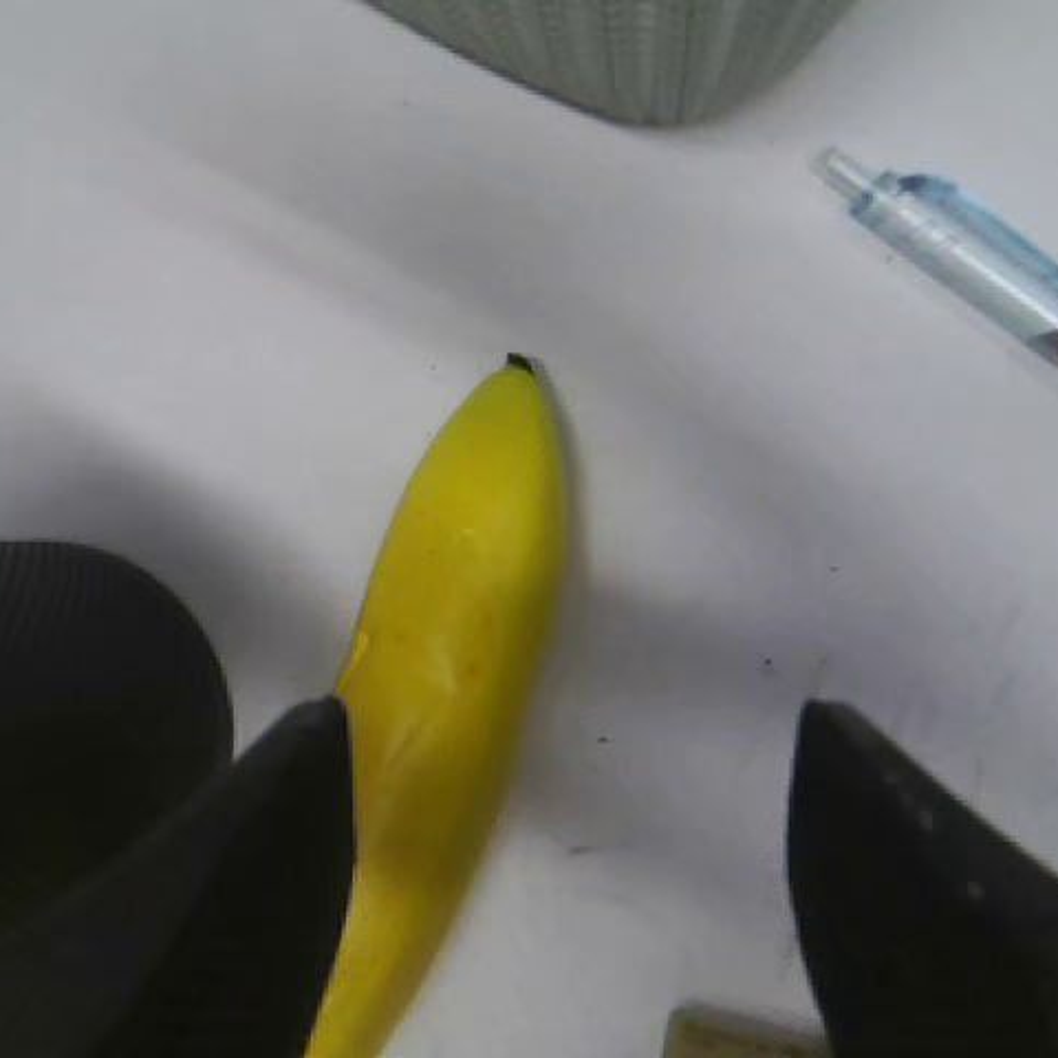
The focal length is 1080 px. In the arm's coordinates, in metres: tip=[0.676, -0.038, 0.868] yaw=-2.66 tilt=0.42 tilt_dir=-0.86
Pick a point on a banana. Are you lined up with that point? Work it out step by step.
Banana: at (466, 596)
Going straight down, the gripper lands at: (609, 692)
Gap right in the image ≈ -0.023 m
Gap up in the image ≈ 0.020 m
Image right, in the arm's axes = (cos(yaw), sin(yaw)) = (cos(-2.66), sin(-2.66)) = (-0.886, -0.463)
Image up, in the arm's axes = (-sin(yaw), cos(yaw)) = (0.463, -0.886)
Move = gap right × image right + gap up × image up = -0.023 × (-0.886, -0.463) + 0.020 × (0.463, -0.886) = (0.030, -0.007) m
Goal = tip + move = (0.676, -0.038) + (0.030, -0.007) = (0.706, -0.045) m
Distance to move = √(0.030² + (-0.007)²) = 0.031 m
Lined up (within 0.02 m)? 0.031 ≥ 0.02, so no
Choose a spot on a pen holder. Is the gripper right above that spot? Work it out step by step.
Pen holder: at (16, 708)
Going straight down, the gripper lands at: (609, 692)
Gap right in the image ≈ -0.073 m
Gap up in the image ≈ 0.008 m
Image right, in the arm's axes = (cos(yaw), sin(yaw)) = (cos(-2.66), sin(-2.66)) = (-0.886, -0.463)
Image up, in the arm's axes = (-sin(yaw), cos(yaw)) = (0.463, -0.886)
Move = gap right × image right + gap up × image up = -0.073 × (-0.886, -0.463) + 0.008 × (0.463, -0.886) = (0.068, 0.027) m
Goal = tip + move = (0.676, -0.038) + (0.068, 0.027) = (0.744, -0.011) m
Distance to move = √(0.068² + 0.027²) = 0.073 m
Lined up (within 0.02 m)? 0.073 ≥ 0.02, so no
